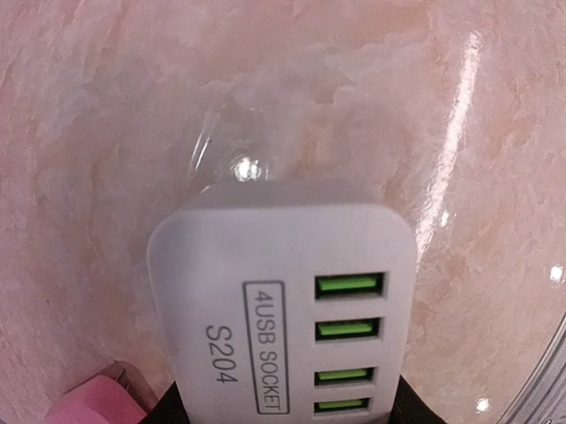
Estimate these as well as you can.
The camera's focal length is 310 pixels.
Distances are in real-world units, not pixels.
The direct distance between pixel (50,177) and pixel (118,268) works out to 8cm.
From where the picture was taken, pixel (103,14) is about 15cm away.
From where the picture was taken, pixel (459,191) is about 16cm away.
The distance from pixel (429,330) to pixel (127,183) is 21cm.
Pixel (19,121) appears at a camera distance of 17cm.
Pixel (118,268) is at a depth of 18cm.
